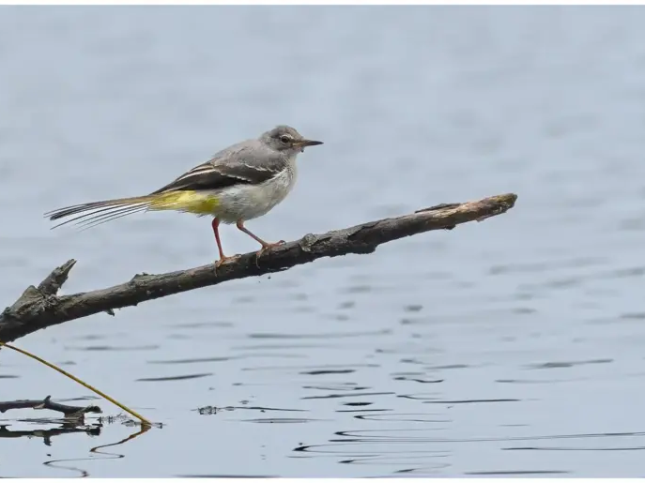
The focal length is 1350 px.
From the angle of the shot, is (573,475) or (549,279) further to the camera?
(549,279)

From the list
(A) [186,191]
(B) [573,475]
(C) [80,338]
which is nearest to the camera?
(B) [573,475]

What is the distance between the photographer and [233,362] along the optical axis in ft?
40.1

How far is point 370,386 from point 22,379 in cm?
305

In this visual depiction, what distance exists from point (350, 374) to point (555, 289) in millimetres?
3745

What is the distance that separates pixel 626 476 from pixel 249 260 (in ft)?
9.66

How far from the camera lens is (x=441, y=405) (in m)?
10.6

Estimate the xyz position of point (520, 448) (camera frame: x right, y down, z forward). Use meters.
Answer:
(1.38, 1.44, 9.39)

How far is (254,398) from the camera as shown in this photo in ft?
35.9

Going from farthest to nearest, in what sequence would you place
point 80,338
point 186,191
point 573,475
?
point 80,338, point 186,191, point 573,475

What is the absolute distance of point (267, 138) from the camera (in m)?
11.6

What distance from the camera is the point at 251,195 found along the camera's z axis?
10758 millimetres

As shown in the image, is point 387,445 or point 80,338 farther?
point 80,338

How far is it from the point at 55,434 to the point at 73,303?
1.09 meters

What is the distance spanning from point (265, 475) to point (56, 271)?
6.92 feet

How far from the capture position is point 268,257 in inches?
367

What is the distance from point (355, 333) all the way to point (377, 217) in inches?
193

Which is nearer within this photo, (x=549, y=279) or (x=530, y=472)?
(x=530, y=472)

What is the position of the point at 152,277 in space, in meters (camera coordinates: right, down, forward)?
(-1.18, 0.25, 9.42)

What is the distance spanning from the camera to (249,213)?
35.6ft

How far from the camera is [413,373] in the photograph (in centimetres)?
1166

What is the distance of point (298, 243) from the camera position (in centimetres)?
923

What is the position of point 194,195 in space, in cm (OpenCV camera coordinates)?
(-100, -36, 1057)
